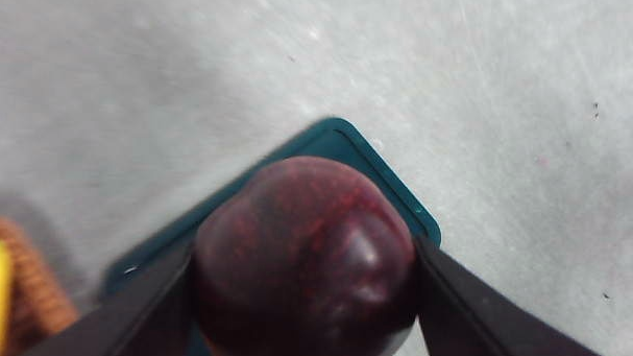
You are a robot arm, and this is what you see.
Does the tray at x=383, y=167 have to move farther from or closer to the camera to get to the plum at x=305, y=279? Answer: closer
To withdraw sideways from the tray at x=383, y=167, should the gripper move to the left or to the right? Answer: left
